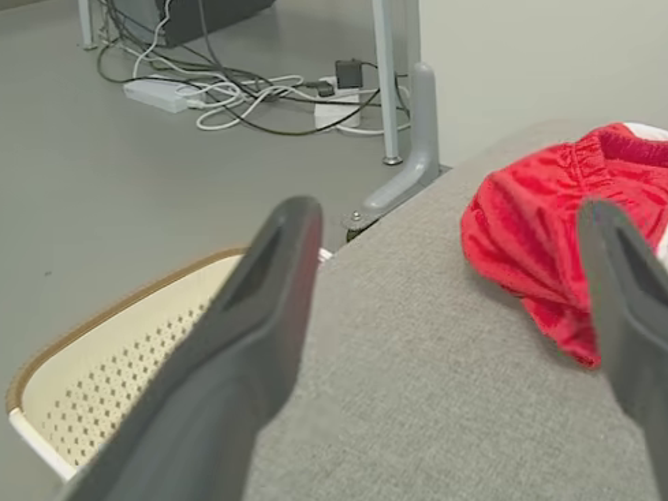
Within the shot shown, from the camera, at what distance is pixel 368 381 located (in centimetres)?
29.7

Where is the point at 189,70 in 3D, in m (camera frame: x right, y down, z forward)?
(-0.358, -0.456, 1.746)

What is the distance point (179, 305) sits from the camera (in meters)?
0.777

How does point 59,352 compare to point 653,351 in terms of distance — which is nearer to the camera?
point 653,351

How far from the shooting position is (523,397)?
27.0 cm

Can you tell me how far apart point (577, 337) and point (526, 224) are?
2.39 inches

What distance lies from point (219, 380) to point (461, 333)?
0.794 feet

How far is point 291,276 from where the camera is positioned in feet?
0.299

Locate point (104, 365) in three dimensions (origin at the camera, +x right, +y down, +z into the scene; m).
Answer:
(-0.228, 0.115, 0.756)

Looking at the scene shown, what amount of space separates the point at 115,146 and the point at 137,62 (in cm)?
37.1

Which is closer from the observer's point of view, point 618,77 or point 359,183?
point 618,77

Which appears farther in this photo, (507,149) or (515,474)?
(507,149)

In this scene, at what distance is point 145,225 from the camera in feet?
3.927

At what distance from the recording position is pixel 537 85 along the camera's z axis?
0.865 m

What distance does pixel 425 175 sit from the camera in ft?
3.463

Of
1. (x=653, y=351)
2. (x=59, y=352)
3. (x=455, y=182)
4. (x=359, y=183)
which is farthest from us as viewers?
(x=359, y=183)

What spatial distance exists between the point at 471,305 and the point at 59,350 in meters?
0.541

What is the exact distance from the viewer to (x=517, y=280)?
0.300 m

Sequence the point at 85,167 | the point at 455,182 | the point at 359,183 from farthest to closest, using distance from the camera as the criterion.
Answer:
the point at 85,167, the point at 359,183, the point at 455,182

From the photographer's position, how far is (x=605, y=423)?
0.250m

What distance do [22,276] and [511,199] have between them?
0.988m

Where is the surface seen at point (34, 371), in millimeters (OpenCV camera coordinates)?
(-284, 116, 729)

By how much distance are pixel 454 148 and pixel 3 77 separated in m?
1.487
